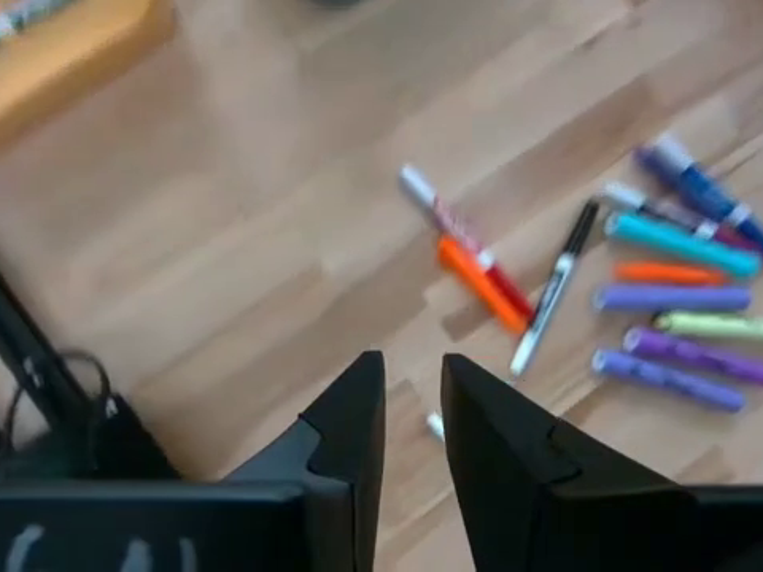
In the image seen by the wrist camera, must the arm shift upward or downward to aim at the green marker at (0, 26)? up
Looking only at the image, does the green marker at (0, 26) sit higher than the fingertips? yes
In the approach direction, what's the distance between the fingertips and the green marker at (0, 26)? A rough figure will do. 25 cm
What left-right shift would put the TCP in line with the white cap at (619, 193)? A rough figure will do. right by 17 cm
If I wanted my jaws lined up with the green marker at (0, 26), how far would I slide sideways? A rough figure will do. left by 24 cm
